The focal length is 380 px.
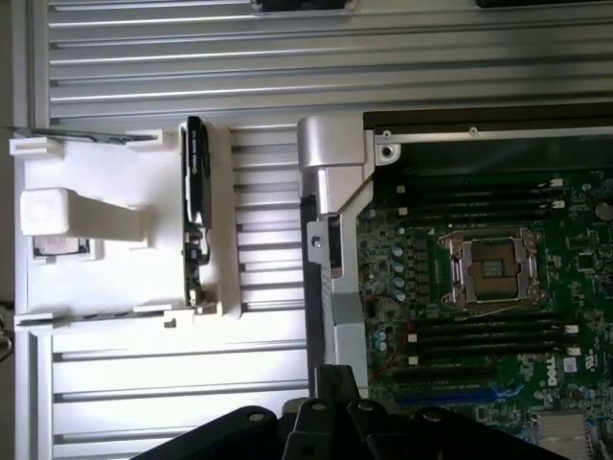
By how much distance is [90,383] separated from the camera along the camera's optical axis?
0.372m

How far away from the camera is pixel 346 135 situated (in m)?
0.214

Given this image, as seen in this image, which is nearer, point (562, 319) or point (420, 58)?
point (562, 319)

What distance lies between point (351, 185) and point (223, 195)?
19.6 centimetres

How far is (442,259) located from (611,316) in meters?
0.173

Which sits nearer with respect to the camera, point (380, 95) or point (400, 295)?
point (400, 295)

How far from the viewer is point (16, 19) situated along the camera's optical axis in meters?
0.393

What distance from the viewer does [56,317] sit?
13.97 inches

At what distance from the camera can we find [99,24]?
15.60 inches

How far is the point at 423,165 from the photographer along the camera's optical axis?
341mm

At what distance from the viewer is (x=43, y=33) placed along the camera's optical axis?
0.393 m

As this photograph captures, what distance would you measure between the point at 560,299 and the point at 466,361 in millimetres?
110

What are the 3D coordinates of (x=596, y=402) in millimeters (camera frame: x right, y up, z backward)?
(277, -160, -356)

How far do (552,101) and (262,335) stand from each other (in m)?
0.384

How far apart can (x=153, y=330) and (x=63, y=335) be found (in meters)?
0.090

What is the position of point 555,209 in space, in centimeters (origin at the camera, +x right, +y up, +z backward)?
(23.8, 2.4, -35.7)

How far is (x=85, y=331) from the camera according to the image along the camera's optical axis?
370mm

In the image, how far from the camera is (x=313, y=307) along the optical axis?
36.2 cm

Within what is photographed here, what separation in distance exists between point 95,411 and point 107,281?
0.429 ft

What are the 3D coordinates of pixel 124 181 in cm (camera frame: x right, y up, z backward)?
(-18.1, 5.3, -37.5)
